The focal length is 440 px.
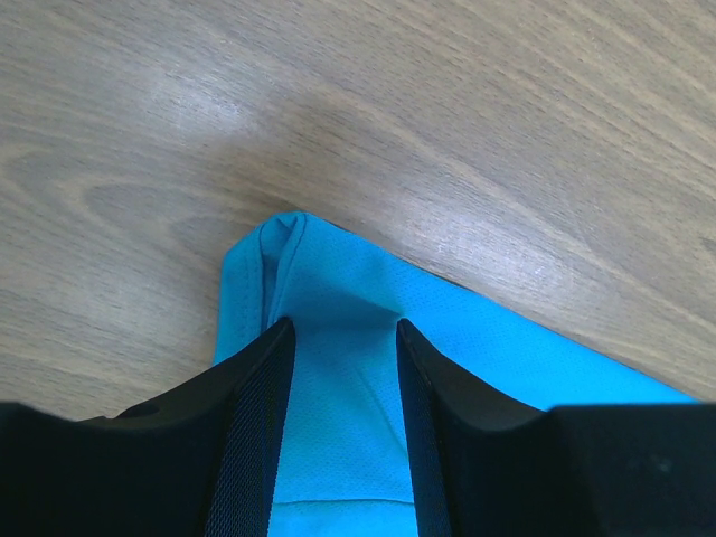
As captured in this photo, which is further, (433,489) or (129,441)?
(433,489)

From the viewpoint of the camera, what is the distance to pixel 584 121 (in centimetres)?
15.6

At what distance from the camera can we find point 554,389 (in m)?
0.180

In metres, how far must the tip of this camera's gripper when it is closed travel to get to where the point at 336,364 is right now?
0.017

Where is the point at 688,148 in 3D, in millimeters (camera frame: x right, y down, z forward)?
(126, -48, 167)

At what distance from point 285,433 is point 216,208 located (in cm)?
8.5

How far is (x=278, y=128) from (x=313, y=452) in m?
0.117

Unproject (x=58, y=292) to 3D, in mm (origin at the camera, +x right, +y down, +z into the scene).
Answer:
(-95, 6, 136)

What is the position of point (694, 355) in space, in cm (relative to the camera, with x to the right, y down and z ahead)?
(14.8, 3.6, 19.3)

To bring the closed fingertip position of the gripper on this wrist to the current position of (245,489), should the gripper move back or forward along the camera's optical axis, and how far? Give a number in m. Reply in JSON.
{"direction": "back", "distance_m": 0.065}

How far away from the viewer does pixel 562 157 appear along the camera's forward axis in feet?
0.516

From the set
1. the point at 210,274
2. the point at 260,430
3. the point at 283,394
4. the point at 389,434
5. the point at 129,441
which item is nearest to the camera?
the point at 129,441

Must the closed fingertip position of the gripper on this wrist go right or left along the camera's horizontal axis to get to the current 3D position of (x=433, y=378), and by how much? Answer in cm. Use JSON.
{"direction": "right", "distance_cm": 2.2}

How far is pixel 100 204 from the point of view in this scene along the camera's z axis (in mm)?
132

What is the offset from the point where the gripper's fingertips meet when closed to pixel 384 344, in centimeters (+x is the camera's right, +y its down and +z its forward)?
(1.5, 0.7, 1.1)

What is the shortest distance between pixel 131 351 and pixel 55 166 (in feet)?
0.203

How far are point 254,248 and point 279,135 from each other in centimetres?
3.7

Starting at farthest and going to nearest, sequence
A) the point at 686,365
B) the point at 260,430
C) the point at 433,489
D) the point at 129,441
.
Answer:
the point at 686,365 → the point at 260,430 → the point at 433,489 → the point at 129,441

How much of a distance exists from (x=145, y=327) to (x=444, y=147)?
117 mm

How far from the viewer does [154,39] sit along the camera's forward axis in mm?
125

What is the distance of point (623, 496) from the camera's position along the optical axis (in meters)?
0.030

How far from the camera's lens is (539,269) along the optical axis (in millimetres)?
167

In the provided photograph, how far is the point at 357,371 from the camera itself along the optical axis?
6.35 inches

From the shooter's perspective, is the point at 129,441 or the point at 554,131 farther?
the point at 554,131

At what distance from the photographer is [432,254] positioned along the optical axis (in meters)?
0.157
